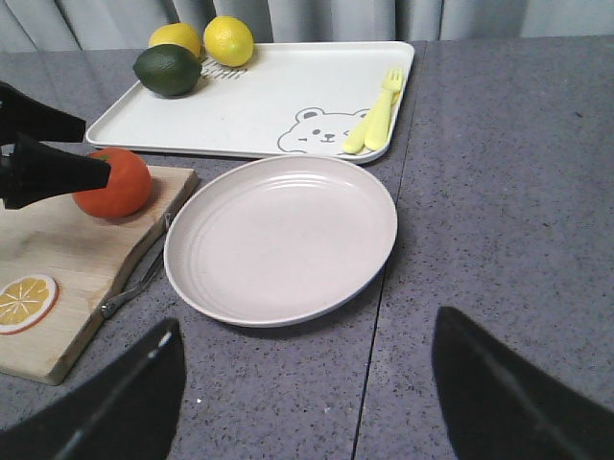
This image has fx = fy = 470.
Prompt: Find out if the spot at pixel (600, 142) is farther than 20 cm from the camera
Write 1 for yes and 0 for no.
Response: 1

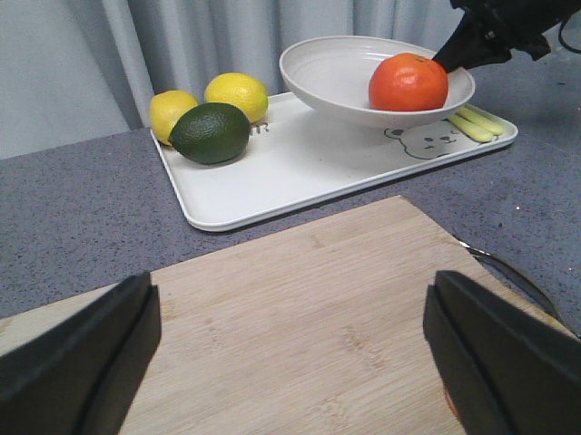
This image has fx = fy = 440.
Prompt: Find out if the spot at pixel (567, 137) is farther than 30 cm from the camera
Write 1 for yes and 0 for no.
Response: 1

